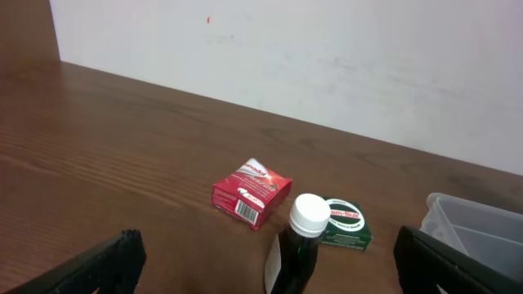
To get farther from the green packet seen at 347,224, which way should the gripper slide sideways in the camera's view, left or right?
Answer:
left
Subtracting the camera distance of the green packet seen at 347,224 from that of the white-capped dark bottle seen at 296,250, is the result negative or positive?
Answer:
negative
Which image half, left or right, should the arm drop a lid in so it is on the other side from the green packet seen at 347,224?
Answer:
left
